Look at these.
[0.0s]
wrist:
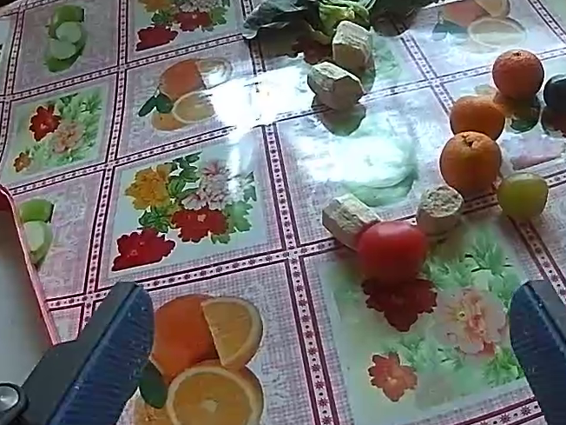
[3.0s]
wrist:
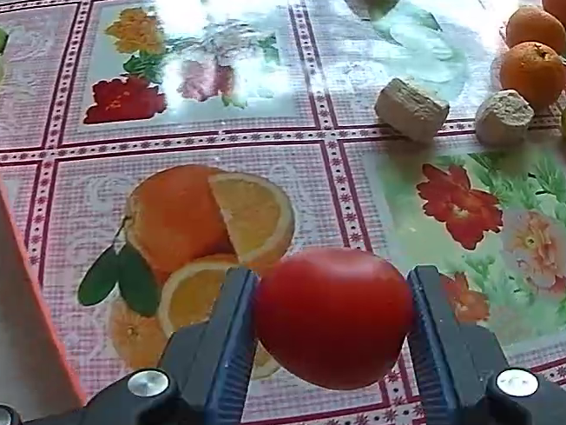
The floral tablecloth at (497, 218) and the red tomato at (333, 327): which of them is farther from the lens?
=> The floral tablecloth
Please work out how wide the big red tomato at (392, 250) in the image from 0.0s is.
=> 3.6 cm
